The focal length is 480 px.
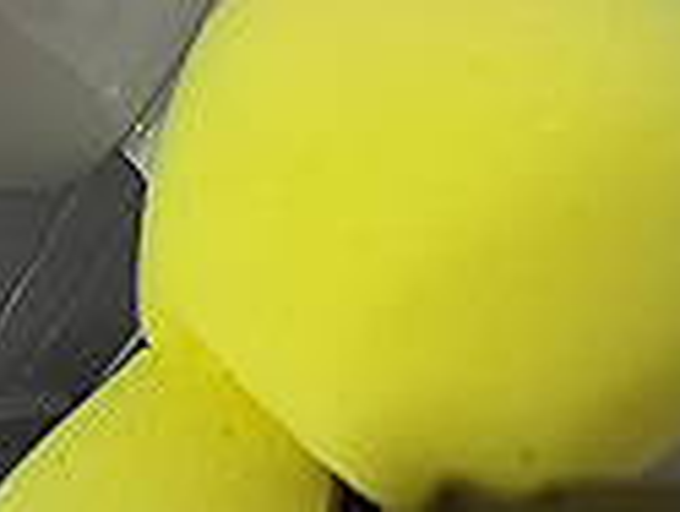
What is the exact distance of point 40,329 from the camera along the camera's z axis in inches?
24.57

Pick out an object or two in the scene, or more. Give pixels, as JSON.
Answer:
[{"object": "bright yellow foam sponge", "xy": [459, 236]}]

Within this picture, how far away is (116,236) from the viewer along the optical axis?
0.590 m

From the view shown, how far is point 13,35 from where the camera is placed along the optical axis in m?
0.189

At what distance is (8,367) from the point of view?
2.106 ft

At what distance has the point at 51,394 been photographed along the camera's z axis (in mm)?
754

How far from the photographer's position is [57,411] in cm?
75.1

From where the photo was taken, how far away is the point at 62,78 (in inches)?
8.36

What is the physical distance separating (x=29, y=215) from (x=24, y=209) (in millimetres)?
11

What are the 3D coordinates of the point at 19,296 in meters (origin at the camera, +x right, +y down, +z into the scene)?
(-0.398, 0.051, 0.557)

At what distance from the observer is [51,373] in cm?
71.3

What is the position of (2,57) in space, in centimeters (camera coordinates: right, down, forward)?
(-14.4, -8.5, 19.2)
